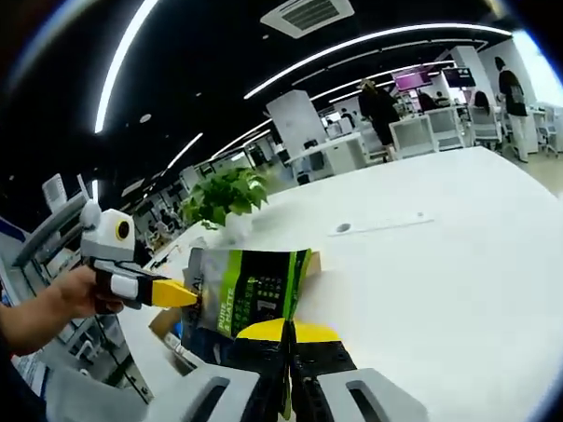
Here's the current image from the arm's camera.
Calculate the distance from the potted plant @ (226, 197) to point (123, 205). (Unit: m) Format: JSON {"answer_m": 6.47}
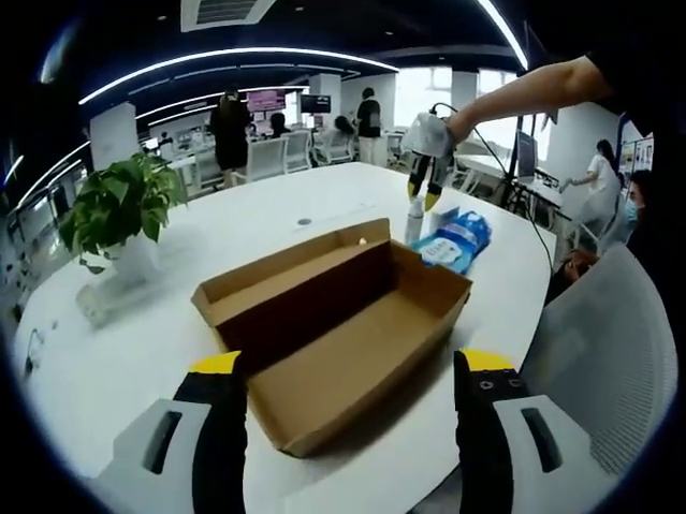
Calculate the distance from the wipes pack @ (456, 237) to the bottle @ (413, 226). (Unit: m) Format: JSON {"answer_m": 0.11}
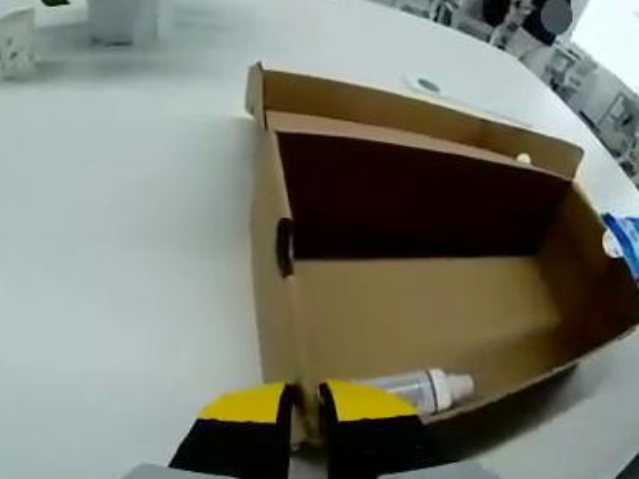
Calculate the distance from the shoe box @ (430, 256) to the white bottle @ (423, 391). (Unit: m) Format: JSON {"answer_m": 0.13}
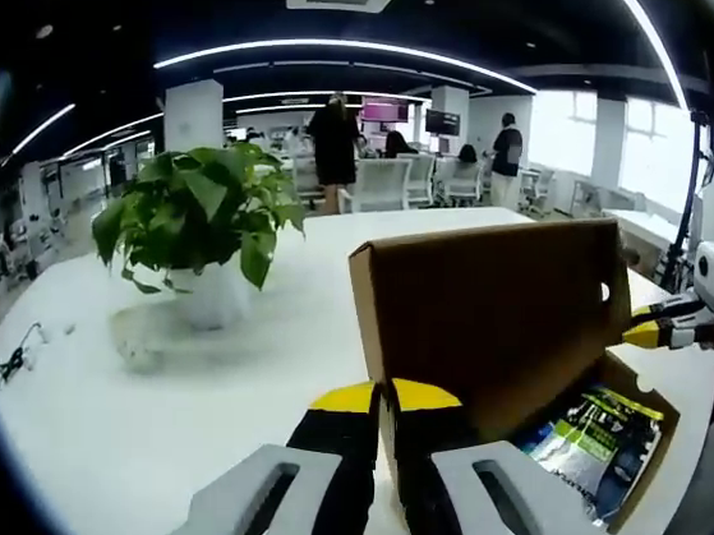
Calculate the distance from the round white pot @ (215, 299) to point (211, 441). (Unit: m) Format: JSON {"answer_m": 0.22}
